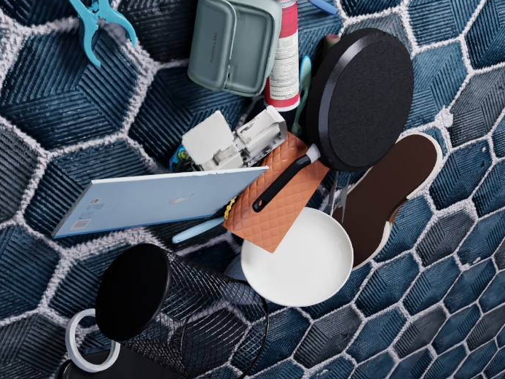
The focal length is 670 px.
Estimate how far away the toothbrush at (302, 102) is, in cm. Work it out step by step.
Opposite edges: (308, 56), (296, 135)
Real size parallel to the image plane ≈ 12.1 cm
Size in pixels = sqrt((308 - 296)^2 + (135 - 56)^2) = 80 px
Depth = focal length * real size / size in pixels = 670 * 12.1 / 80 = 101.3 cm
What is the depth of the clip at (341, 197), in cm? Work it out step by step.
Opposite edges: (340, 172), (331, 216)
Real size parallel to the image plane ≈ 7.8 cm
Size in pixels = sqrt((340 - 331)^2 + (216 - 172)^2) = 45 px
Depth = focal length * real size / size in pixels = 670 * 7.8 / 45 = 116.1 cm
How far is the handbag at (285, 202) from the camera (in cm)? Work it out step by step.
Opposite edges: (307, 144), (244, 239)
Real size parallel to the image plane ≈ 17.8 cm
Size in pixels = sqrt((307 - 244)^2 + (239 - 144)^2) = 114 px
Depth = focal length * real size / size in pixels = 670 * 17.8 / 114 = 104.6 cm
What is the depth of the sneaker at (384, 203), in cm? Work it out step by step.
Opposite edges: (440, 147), (353, 268)
Real size parallel to the image plane ≈ 27.2 cm
Size in pixels = sqrt((440 - 353)^2 + (268 - 147)^2) = 149 px
Depth = focal length * real size / size in pixels = 670 * 27.2 / 149 = 122.3 cm
